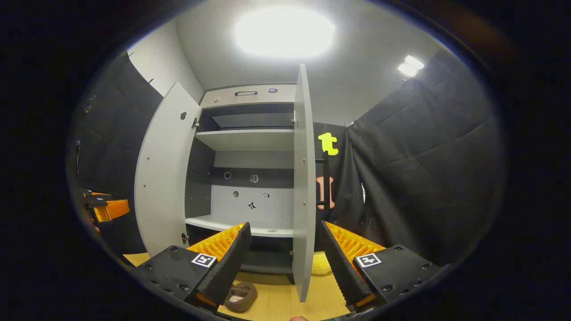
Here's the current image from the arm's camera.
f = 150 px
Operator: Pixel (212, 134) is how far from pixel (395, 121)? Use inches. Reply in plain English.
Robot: The estimated distance from pixel (212, 134) to pixel (395, 121) is 43.0 in.
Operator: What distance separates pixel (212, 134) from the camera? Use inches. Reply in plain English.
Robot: Relative to the camera, pixel (212, 134) sits at a depth of 22.8 in.
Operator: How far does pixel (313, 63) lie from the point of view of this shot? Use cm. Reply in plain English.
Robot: The range from the camera to pixel (313, 63) is 112.5 cm.
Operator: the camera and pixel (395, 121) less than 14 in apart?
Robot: no
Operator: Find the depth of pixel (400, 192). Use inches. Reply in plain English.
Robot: Pixel (400, 192) sits 25.9 in from the camera.
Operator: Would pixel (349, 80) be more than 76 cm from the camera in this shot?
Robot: yes
